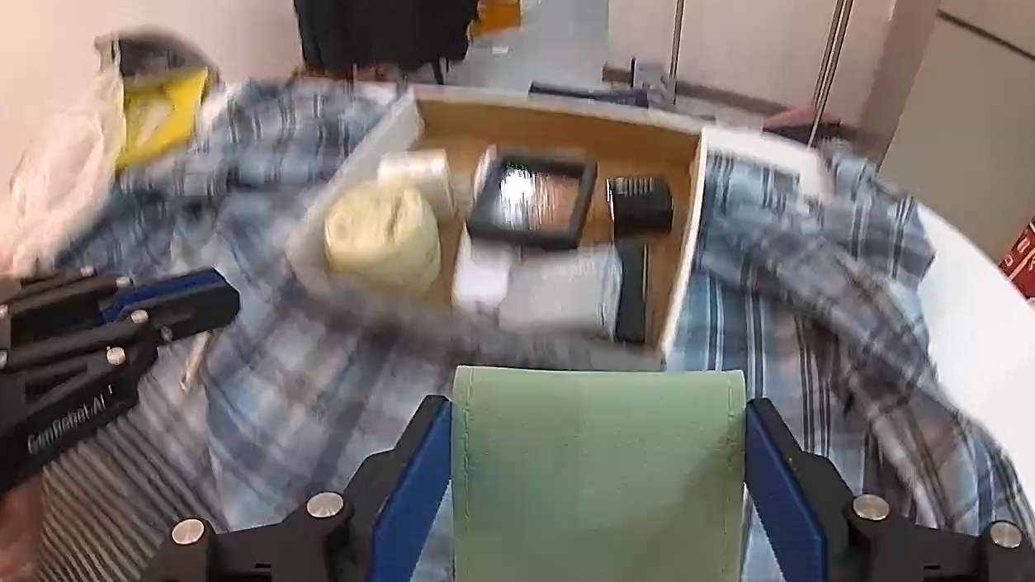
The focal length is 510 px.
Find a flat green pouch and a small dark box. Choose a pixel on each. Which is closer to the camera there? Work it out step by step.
Flat green pouch: pixel (595, 532), depth ~ 11.0 cm
Small dark box: pixel (640, 205), depth ~ 31.9 cm
Comparison: 11.0 < 31.9
Closer to the camera: flat green pouch
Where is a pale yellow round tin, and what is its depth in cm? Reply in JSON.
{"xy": [383, 238], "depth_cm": 27.3}
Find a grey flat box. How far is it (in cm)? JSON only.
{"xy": [564, 292], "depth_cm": 26.7}
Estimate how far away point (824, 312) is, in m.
0.258
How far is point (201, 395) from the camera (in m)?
0.254
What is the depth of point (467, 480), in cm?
11.2
